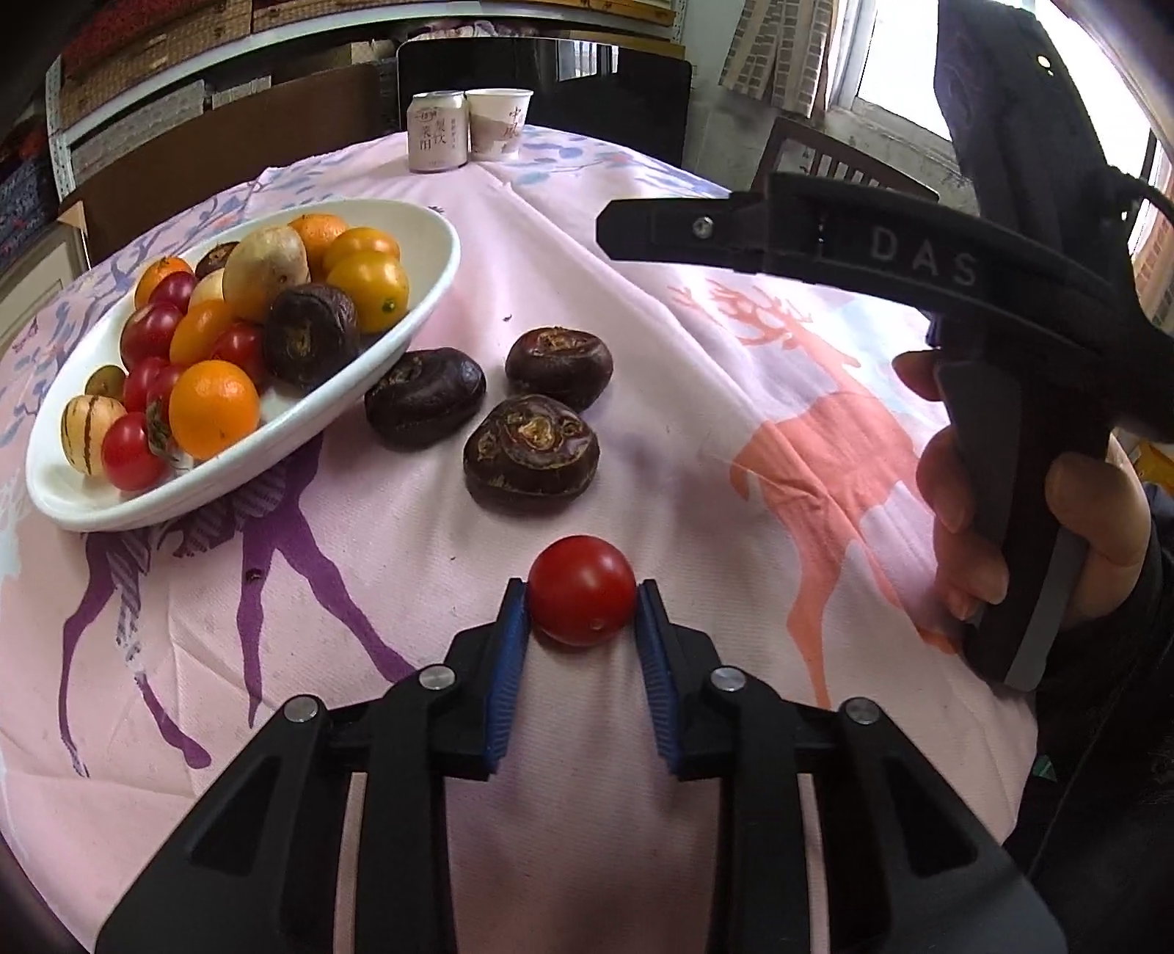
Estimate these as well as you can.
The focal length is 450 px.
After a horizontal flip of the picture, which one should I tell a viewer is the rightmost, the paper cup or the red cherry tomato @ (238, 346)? the red cherry tomato
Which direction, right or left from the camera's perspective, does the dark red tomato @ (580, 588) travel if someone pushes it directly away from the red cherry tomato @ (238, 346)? right
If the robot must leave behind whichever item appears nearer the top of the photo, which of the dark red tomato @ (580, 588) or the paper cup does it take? the dark red tomato
